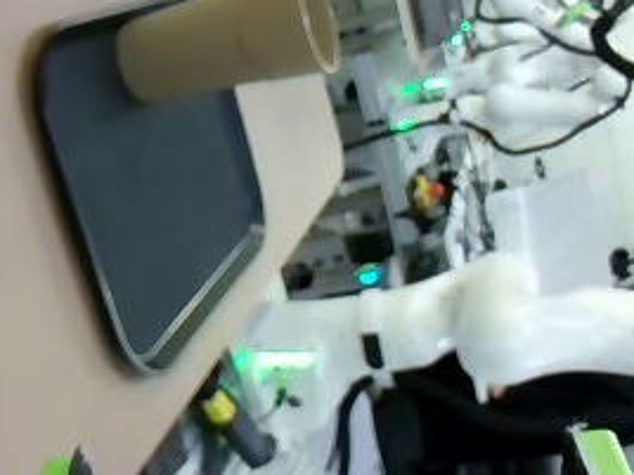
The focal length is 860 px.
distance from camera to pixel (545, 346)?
About 106.3 centimetres
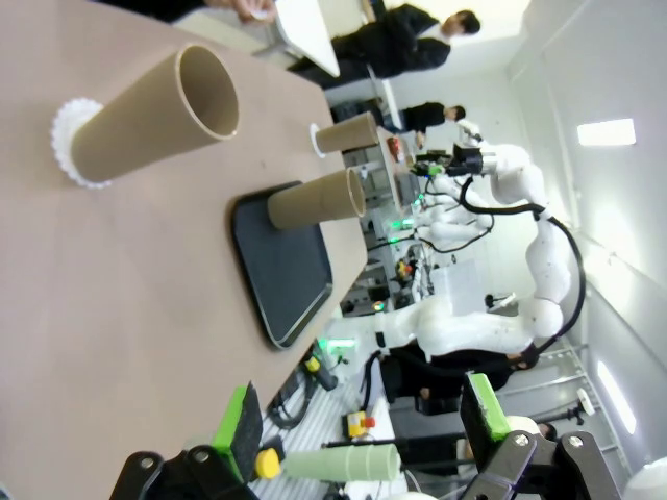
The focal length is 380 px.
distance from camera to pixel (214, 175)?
About 53.0 centimetres
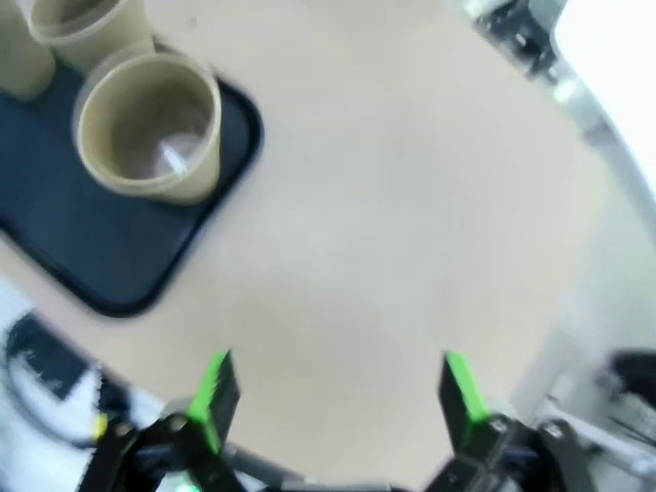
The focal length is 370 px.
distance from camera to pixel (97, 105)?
About 18.0 centimetres
